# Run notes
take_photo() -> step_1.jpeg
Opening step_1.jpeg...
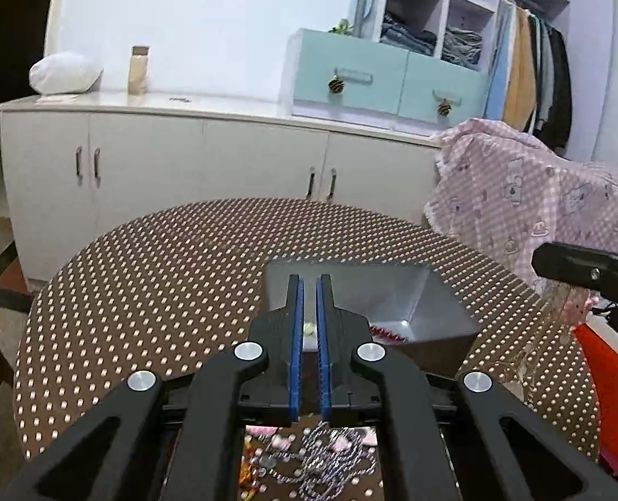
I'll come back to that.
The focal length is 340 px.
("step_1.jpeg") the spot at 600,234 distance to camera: 78.4 centimetres
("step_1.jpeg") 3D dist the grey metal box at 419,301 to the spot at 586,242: 89.6 centimetres
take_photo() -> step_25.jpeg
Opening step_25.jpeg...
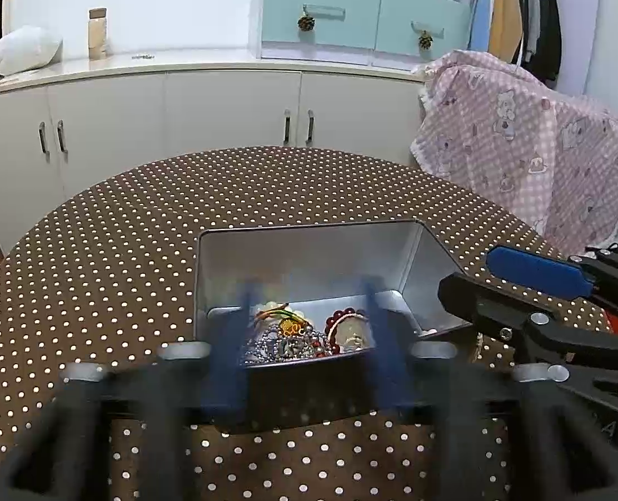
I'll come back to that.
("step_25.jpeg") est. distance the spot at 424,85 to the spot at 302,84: 39.6 centimetres
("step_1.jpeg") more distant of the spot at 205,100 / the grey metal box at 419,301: The spot at 205,100
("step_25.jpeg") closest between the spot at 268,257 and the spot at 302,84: The spot at 268,257
